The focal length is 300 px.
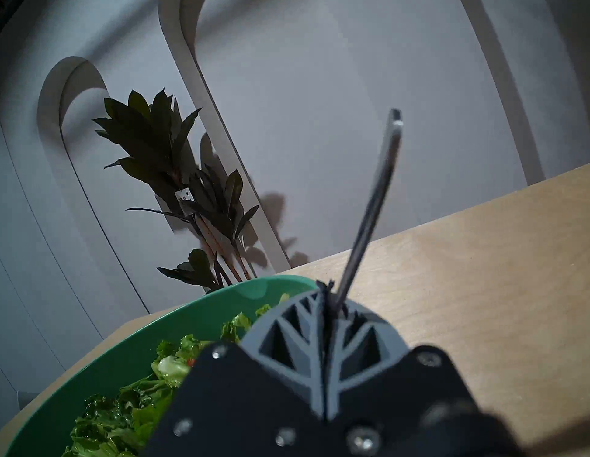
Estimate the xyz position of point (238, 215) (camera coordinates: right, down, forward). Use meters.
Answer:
(-0.296, -0.062, 1.550)

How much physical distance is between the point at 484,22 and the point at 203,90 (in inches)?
57.17

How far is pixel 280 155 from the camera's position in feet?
5.270

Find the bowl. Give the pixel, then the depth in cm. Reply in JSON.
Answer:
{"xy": [150, 332], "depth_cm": 25.7}

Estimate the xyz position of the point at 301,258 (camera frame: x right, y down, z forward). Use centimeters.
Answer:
(3.4, 18.0, 176.6)

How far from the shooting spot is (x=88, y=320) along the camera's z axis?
2.226 m

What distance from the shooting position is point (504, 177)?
1.142 meters

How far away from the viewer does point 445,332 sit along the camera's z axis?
20.1cm

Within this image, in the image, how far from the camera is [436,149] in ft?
3.928

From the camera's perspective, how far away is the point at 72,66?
5.693 ft

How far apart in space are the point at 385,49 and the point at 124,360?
1338 mm

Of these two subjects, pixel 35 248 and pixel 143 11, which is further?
pixel 35 248

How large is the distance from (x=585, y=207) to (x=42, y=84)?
8.756 ft

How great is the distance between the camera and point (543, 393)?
12.1 centimetres

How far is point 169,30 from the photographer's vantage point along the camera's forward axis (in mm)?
1431

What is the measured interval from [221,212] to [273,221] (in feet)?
1.128

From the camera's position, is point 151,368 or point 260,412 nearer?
point 260,412

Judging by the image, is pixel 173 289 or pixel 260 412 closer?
pixel 260 412

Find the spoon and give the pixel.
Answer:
[377,197]
